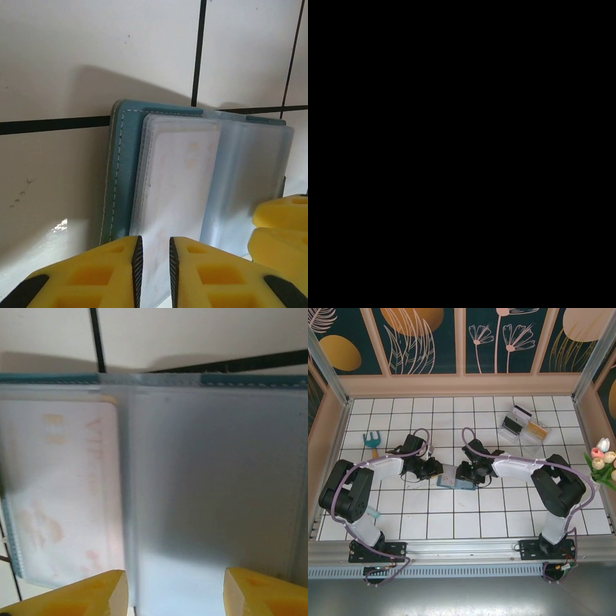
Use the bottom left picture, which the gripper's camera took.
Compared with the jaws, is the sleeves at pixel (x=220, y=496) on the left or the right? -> Right.
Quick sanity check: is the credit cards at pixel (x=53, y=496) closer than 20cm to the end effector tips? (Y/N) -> Y.
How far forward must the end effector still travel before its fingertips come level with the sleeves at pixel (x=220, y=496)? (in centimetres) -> 1.2cm.
